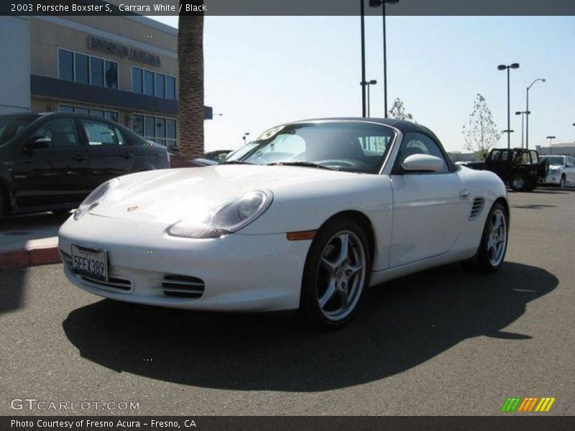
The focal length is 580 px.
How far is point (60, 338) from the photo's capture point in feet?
10.7

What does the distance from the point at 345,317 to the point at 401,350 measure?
0.44 metres

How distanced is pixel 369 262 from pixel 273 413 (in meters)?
1.56

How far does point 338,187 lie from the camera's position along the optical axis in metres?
3.54

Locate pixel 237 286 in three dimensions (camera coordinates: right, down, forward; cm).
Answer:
(-26, 37, 304)

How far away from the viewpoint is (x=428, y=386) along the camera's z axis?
2766 mm

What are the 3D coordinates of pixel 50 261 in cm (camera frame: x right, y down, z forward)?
(-212, 41, 522)

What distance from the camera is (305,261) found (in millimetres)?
3295

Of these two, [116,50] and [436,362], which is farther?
[116,50]

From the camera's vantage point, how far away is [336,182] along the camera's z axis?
3.61 meters

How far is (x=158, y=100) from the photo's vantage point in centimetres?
3500

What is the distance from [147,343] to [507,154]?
2290cm

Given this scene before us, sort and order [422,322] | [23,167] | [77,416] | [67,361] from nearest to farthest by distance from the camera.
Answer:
[77,416] < [67,361] < [422,322] < [23,167]

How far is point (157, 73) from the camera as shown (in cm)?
3672

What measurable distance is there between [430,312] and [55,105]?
1141 inches

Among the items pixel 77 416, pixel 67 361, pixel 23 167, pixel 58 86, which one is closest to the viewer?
pixel 77 416

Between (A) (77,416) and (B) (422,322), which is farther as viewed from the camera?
(B) (422,322)

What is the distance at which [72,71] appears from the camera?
30531 mm

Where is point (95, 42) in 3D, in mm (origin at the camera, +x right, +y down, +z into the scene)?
(-10344, -9374, 31516)

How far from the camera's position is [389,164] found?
4.12 metres

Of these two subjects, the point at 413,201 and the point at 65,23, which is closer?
the point at 413,201

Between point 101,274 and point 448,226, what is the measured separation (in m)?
2.64

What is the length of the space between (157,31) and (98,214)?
3529 centimetres
